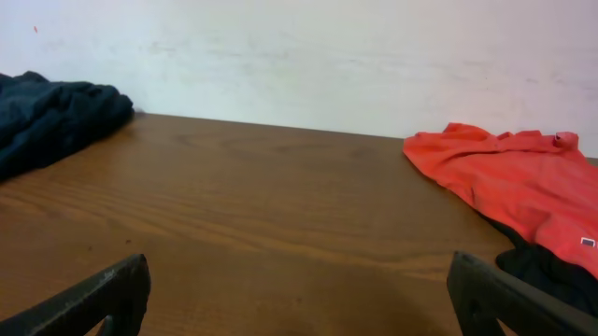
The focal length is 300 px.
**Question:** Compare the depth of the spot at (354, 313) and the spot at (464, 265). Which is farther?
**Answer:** the spot at (354, 313)

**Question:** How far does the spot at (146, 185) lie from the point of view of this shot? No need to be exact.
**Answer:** 44cm

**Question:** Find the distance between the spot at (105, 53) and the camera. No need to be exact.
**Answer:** 64cm

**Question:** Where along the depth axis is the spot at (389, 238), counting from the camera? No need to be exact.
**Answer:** 36cm

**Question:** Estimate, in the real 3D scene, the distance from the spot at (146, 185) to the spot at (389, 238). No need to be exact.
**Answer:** 34cm

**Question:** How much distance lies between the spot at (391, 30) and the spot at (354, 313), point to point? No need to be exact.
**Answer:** 45cm

